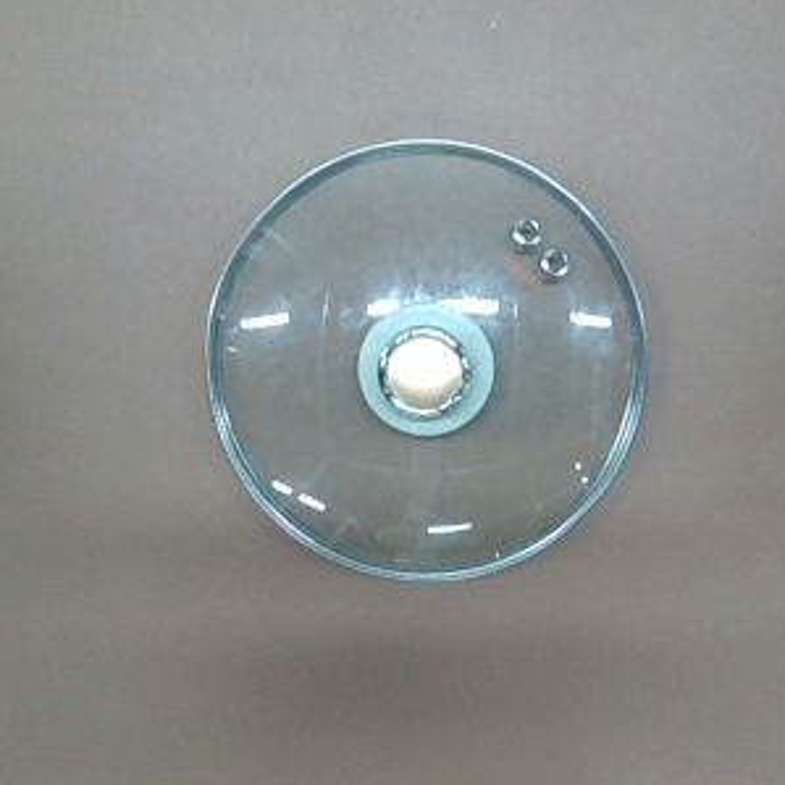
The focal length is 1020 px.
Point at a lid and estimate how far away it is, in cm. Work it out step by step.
Location: (426, 324)
Opposite edges: (208, 360), (644, 360)
Span in pixels = 644 - 208 = 436 px
Real span ≈ 23.6 cm
Depth = focal length · real span / span in pixels = 1020 · 23.6 / 436 = 55.2 cm
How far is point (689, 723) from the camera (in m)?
0.58
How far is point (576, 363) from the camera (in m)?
0.56
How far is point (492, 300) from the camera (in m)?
0.55
